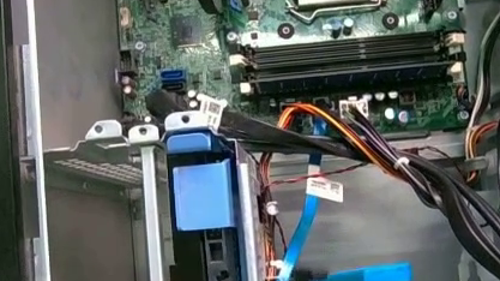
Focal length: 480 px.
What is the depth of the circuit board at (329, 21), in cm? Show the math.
Real span: about 24.2 cm
Edges: (119, 21), (461, 21)
Apparent span = 461 - 119 = 342 px
Distance from the camera = focal length * real span / apparent span = 480 * 24.2 / 342 = 34.0 cm
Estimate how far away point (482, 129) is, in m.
0.310
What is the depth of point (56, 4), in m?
0.256
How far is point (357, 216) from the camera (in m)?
0.348
